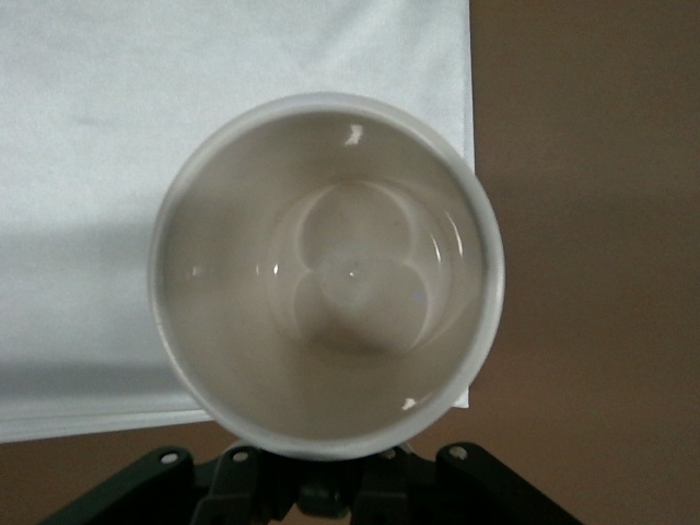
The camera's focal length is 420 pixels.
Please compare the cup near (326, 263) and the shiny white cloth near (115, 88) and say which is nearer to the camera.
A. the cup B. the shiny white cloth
A
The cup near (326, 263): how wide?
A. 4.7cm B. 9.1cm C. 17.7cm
B
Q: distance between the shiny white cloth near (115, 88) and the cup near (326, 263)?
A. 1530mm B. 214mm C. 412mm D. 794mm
B
